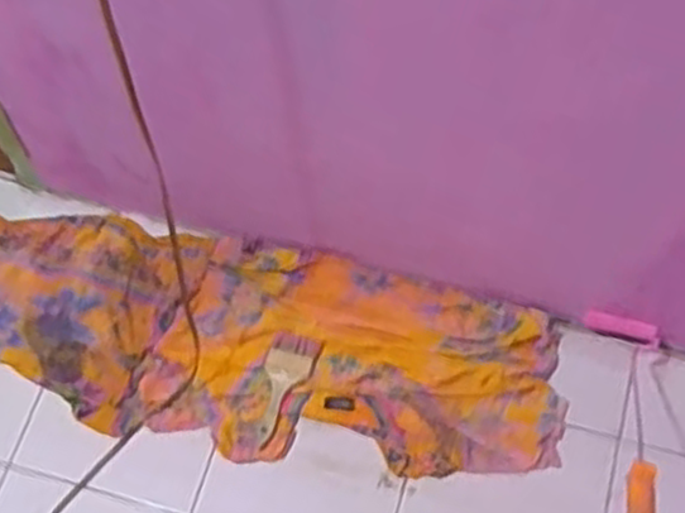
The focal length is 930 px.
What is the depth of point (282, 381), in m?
1.428
